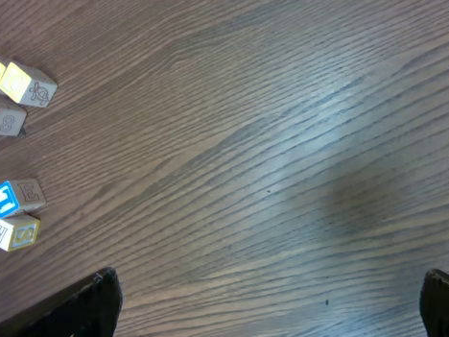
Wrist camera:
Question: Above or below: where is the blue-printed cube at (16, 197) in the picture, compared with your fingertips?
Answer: In the picture, the blue-printed cube at (16, 197) is above the fingertips.

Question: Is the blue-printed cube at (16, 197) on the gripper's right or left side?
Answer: In this image, the blue-printed cube at (16, 197) sits on the gripper's left.

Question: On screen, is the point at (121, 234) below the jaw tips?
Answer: No.

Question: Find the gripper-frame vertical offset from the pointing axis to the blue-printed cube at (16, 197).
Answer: The TCP, moving up or down in the end effector's frame to center on the blue-printed cube at (16, 197), needs to go 7.9cm down.

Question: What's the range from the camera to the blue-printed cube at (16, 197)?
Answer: The image puts the blue-printed cube at (16, 197) at a depth of 30.6cm.

